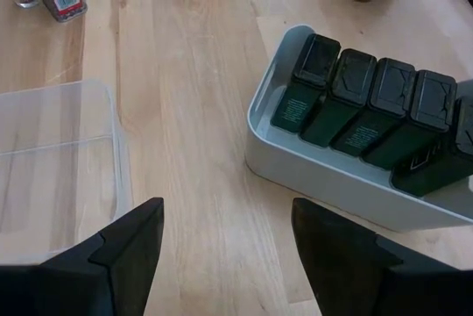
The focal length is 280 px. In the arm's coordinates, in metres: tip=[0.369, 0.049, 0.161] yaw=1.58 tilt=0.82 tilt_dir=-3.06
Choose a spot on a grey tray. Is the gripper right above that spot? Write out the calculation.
Grey tray: pixel (313, 167)
Going straight down, the gripper lands at: (226, 260)
Gap right in the image ~ 0.070 m
Gap up in the image ~ 0.061 m
Image right, in the arm's axes = (cos(yaw), sin(yaw)) = (cos(1.58), sin(1.58)) = (-0.009, 1.000)
Image up, in the arm's axes = (-sin(yaw), cos(yaw)) = (-1.000, -0.009)
Move = gap right * image right + gap up * image up = 0.070 * (-0.009, 1.000) + 0.061 * (-1.000, -0.009) = (-0.062, 0.069) m
New position = tip + move = (0.369, 0.049) + (-0.062, 0.069) = (0.307, 0.118) m
Length of the move = sqrt((-0.062)**2 + 0.069**2) = 0.093 m
Lined up (within 0.02 m)? 0.093 >= 0.02, so no
